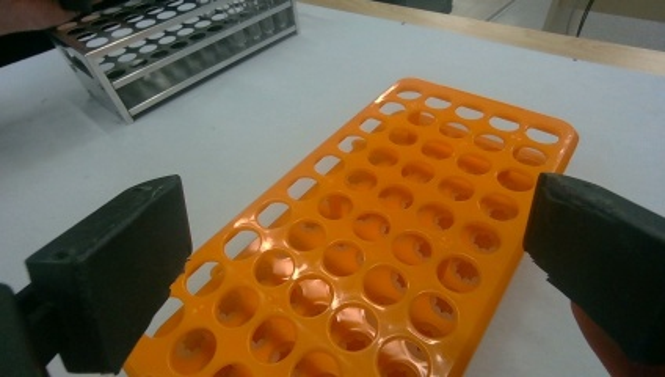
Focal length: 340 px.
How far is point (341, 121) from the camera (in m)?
0.31
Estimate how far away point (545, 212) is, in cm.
7.8
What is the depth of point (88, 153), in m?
0.31
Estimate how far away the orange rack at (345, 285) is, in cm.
15.6
